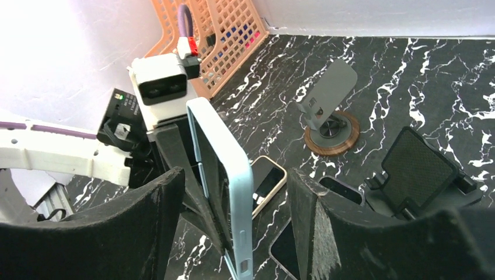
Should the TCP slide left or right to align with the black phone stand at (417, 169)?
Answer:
right
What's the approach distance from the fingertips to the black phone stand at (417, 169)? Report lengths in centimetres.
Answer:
approximately 6.1cm
